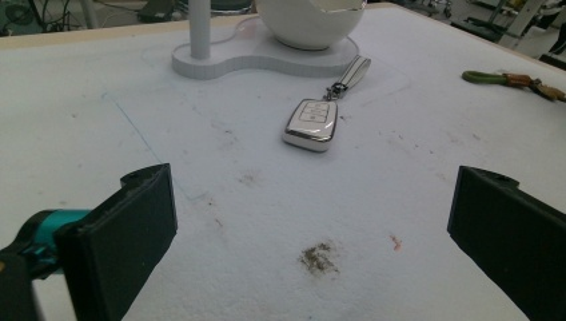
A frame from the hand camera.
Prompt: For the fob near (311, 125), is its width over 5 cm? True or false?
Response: false

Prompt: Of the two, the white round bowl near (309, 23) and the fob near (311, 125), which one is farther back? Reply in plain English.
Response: Out of the white round bowl near (309, 23) and the fob near (311, 125), the one further from the camera is the white round bowl.

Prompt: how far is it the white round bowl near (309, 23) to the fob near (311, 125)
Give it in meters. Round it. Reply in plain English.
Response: The segment joining the white round bowl near (309, 23) and the fob near (311, 125) has a length of 0.14 m.

